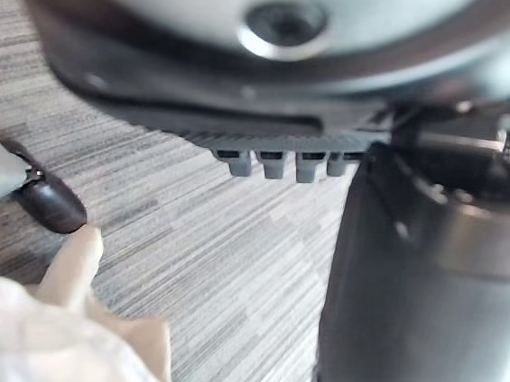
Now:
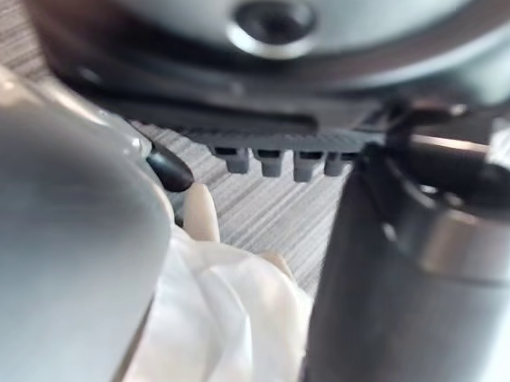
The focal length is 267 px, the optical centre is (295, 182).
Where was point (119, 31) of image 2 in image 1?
moved
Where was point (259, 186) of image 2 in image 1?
[168, 236]
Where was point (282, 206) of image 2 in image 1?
[188, 262]
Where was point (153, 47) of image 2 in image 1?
moved
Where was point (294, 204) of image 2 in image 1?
[203, 260]
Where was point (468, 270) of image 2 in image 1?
moved
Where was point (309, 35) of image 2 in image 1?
moved
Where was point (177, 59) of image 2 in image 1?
moved
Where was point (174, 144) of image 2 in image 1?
[73, 179]
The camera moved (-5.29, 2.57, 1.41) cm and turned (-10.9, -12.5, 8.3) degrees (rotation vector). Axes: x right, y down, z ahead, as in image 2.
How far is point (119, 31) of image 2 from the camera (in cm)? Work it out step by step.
Same point in image 1: it moved, so can't triangulate
Depth ≈ 4.5 cm
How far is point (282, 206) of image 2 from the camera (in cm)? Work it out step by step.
Same point in image 1: (188, 262)
Lens distortion: small
Without the rotation = (188, 262) rotated by (10.9, 12.5, -8.3) degrees = (262, 215)
Shift in x = 262 - 282 = -20 px
Pixels from centre = 262 - 295 = -33 px
Depth = (focal length * move right - pixels from centre * move ahead) / shift = (267 * (-5.29) - (-33) * 1.41) / (-20) = (-1412.43 - (-46.53)) / (-20) = -1365.9 / (-20) = 68.3 cm
